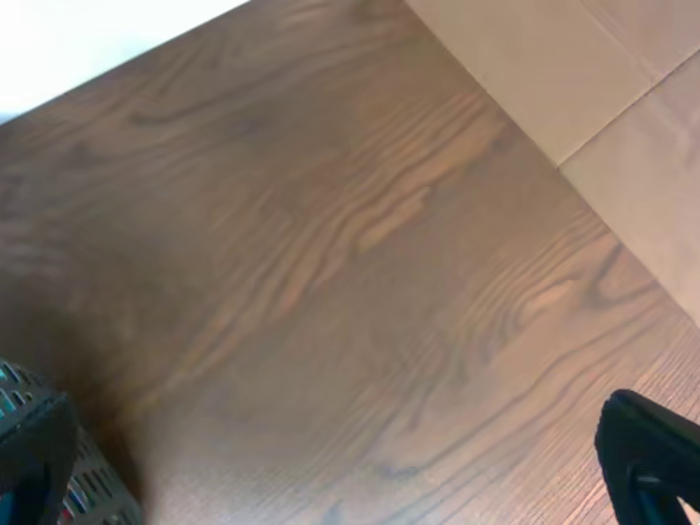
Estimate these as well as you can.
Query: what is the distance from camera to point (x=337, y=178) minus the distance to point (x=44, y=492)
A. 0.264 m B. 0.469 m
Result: B. 0.469 m
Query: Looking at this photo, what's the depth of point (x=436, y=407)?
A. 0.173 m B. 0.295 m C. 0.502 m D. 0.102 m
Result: C. 0.502 m
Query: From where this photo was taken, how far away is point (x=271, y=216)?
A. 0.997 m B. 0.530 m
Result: B. 0.530 m
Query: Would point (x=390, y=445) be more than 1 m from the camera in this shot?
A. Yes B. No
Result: B. No
